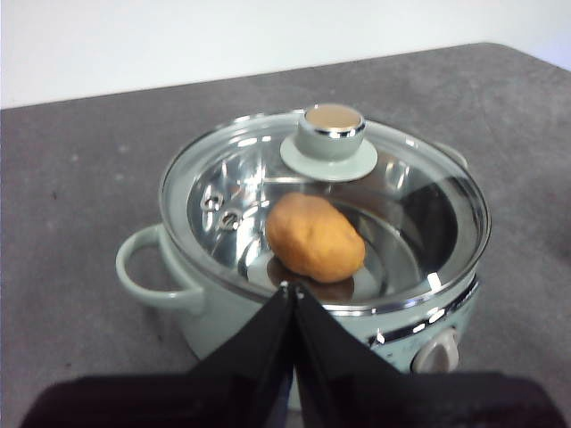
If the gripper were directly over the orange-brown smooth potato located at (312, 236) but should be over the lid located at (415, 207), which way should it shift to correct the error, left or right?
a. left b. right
b. right
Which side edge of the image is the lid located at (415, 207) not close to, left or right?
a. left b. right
a. left
